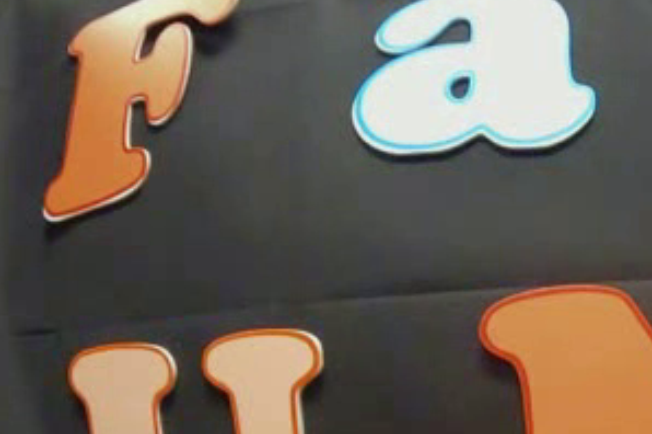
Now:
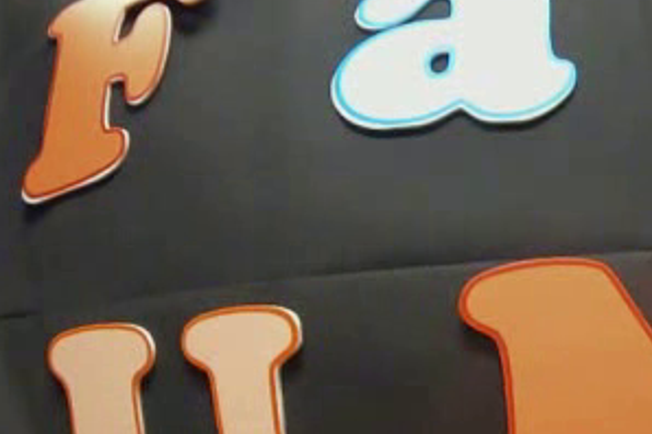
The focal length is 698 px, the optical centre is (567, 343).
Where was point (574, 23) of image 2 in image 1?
[593, 48]
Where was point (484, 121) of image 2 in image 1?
[504, 147]
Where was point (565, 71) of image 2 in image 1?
[584, 97]
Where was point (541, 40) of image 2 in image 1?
[560, 65]
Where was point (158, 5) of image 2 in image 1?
[179, 24]
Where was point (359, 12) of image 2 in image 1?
[379, 35]
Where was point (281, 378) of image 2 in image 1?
[302, 400]
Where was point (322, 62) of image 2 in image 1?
[342, 85]
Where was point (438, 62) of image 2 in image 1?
[458, 87]
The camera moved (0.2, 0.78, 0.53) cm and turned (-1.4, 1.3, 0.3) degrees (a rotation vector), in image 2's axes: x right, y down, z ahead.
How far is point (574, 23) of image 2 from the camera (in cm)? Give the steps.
Same point in image 1: (593, 48)
Lens distortion: too large to triangulate
Depth by eye ≈ 52.9 cm
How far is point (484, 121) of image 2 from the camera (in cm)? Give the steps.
Same point in image 1: (504, 147)
Lens distortion: too large to triangulate
Depth by eye ≈ 51.5 cm
